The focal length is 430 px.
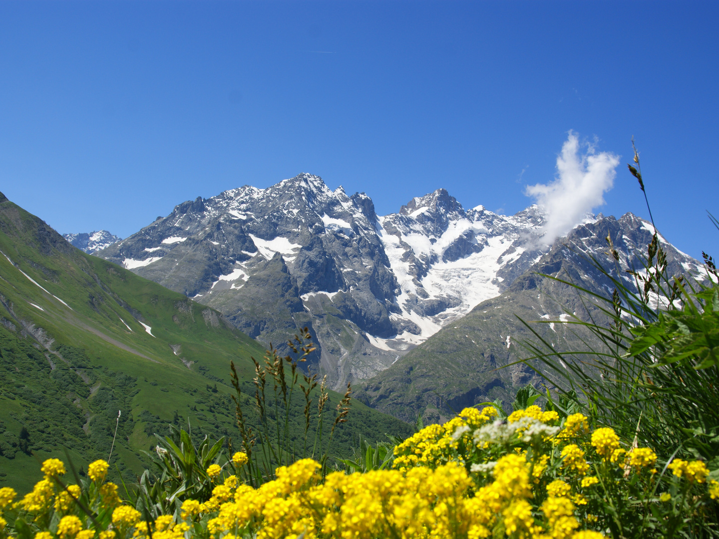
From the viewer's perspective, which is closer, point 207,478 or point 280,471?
point 280,471

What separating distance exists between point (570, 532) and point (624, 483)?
1.33 meters

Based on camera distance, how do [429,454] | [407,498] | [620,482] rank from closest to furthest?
[407,498]
[620,482]
[429,454]

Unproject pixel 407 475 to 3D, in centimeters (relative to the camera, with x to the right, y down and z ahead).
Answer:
(31, 135, 280)

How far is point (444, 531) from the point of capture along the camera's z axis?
233 centimetres

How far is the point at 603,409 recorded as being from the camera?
441 cm

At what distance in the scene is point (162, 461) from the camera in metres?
5.41

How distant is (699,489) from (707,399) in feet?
1.91

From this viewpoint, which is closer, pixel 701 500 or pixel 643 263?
pixel 701 500

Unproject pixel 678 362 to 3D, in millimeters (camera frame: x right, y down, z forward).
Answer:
(2134, 620, 2840)

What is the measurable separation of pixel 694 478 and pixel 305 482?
223 cm

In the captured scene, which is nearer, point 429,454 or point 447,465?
point 447,465

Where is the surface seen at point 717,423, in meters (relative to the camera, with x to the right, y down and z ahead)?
(2.30, 0.99, 2.72)

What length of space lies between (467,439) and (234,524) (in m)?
1.97

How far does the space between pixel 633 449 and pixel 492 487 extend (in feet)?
4.47

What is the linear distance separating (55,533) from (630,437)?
4.83 metres

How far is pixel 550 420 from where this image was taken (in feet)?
14.5

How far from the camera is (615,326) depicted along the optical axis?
12.8 ft

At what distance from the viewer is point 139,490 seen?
188 inches

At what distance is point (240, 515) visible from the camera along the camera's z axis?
269cm

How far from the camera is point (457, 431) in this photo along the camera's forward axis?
3.26 m

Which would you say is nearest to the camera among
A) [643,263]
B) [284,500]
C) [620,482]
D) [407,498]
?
[407,498]

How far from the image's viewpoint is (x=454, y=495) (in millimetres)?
2286
